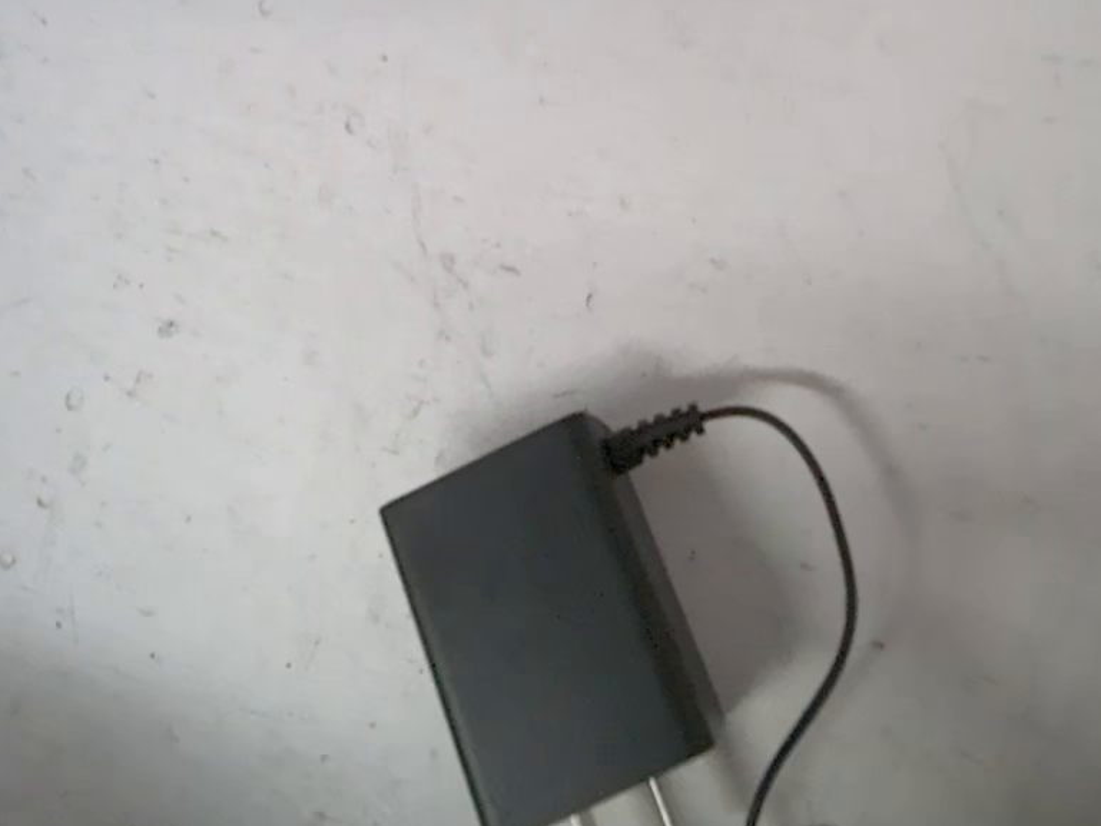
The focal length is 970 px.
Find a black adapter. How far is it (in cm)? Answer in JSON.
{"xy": [571, 679], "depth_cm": 13.4}
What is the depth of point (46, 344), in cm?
18.4
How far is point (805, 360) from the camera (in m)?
0.164
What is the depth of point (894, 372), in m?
0.161
